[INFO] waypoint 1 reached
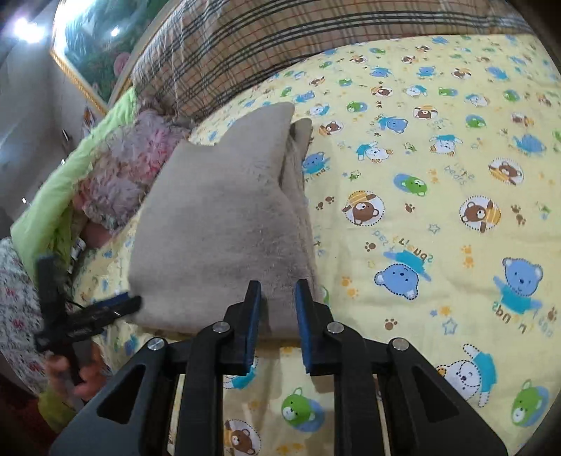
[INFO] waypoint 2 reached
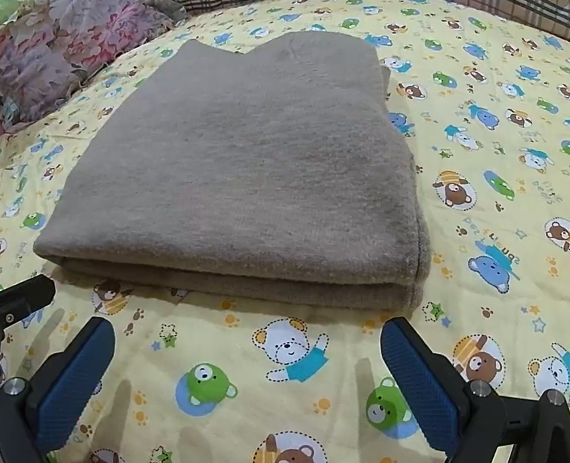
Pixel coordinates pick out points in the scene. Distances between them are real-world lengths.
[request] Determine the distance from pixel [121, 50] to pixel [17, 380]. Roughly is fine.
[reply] About 60 centimetres.
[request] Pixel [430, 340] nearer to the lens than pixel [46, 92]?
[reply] Yep.
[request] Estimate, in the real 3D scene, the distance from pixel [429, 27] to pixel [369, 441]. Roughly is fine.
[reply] About 43 centimetres.
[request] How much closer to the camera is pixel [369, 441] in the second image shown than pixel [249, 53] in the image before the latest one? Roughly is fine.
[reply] 25 centimetres.
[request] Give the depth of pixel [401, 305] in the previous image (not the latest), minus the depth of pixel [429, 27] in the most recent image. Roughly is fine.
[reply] -22 centimetres.
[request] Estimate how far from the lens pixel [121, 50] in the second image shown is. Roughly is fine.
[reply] About 46 centimetres.
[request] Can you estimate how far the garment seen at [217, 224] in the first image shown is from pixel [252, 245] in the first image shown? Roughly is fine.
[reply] About 3 centimetres.
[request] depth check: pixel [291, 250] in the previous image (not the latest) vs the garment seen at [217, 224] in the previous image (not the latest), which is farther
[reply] The garment seen at [217, 224] in the previous image (not the latest).
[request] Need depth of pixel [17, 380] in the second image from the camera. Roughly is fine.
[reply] About 6 centimetres.
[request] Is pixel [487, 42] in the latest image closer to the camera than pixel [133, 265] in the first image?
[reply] Nope.
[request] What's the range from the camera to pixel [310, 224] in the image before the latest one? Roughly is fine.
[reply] About 17 centimetres.
